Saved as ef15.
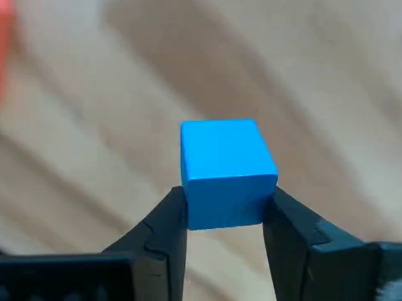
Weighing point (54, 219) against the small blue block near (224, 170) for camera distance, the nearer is the small blue block near (224, 170).
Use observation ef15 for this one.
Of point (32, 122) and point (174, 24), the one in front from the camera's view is point (174, 24).
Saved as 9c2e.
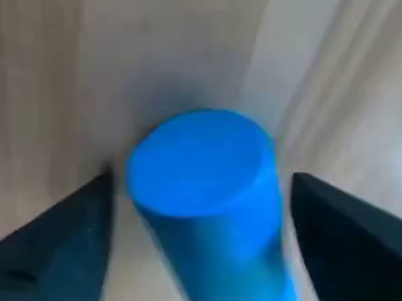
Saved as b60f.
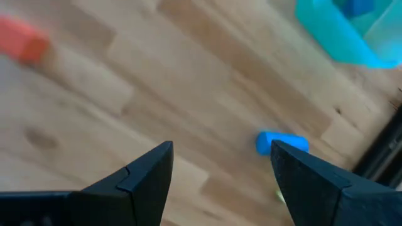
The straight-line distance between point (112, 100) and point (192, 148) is 0.12 m.
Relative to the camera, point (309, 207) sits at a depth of 0.07 m.
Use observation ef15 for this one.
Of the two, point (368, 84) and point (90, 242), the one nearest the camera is point (368, 84).
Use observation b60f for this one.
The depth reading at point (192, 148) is 0.27 m.
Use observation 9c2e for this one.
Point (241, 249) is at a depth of 0.09 m.
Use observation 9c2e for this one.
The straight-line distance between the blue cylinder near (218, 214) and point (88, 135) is 0.04 m.
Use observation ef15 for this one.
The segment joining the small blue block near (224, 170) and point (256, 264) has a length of 0.15 m.
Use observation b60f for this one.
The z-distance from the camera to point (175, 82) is 0.25 m.
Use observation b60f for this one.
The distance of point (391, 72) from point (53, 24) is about 0.46 m.
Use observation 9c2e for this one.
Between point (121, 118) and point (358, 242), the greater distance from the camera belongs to point (121, 118).
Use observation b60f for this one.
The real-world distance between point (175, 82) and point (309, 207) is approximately 0.21 m.
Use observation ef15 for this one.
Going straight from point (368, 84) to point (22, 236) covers 0.25 m.
